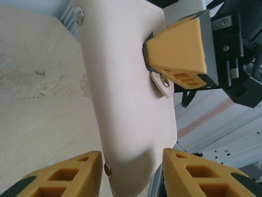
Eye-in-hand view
Tell me whether the small metal snap @ <107, 168> is left or right of the end effector. Reply in plain English. Left, I think.
How far sideways, vertically and forward or back is the card holder @ <123, 82> from the tool tip? In centimetres, please. Reply in plain English. Estimate: 0.4 cm to the left, 4.5 cm up and 0.3 cm forward.
For this image, determine the depth of the small metal snap @ <107, 168>. In centimetres, please. Reply in plain English. The camera is 8.5 cm from the small metal snap @ <107, 168>.
